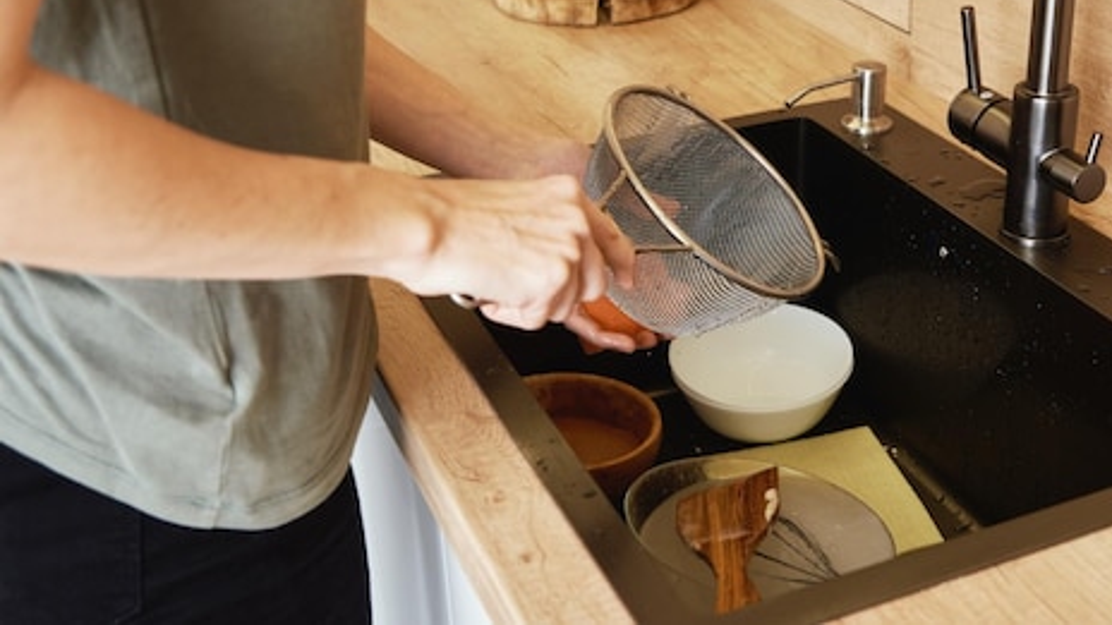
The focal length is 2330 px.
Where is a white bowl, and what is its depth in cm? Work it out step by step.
Location: (763, 372)
Opposite edges: (679, 386), (851, 357)
Span in pixels = sqrt((851 - 679)**2 + (386 - 357)**2) = 174 px
Physical span ~ 13.3 cm
Depth = focal length * physical span / span in pixels = 2330 * 13.3 / 174 = 178.1 cm
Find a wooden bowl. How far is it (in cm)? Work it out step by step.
Location: (602, 425)
Opposite edges: (538, 374), (648, 468)
Span in pixels = sqrt((648 - 538)**2 + (468 - 374)**2) = 145 px
Physical span ~ 10.4 cm
Depth = focal length * physical span / span in pixels = 2330 * 10.4 / 145 = 167.1 cm
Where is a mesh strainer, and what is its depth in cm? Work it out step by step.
Location: (698, 216)
Opposite edges: (609, 99), (765, 310)
Span in pixels = sqrt((765 - 609)**2 + (310 - 99)**2) = 262 px
Physical span ~ 17.1 cm
Depth = focal length * physical span / span in pixels = 2330 * 17.1 / 262 = 152.1 cm
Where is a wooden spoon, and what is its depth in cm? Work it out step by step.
Location: (732, 532)
Opposite edges: (717, 611), (741, 477)
Span in pixels = sqrt((741 - 717)**2 + (611 - 477)**2) = 136 px
Physical span ~ 9.2 cm
Depth = focal length * physical span / span in pixels = 2330 * 9.2 / 136 = 157.6 cm
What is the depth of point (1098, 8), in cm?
168.5
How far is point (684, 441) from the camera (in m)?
1.744
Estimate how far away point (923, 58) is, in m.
1.927
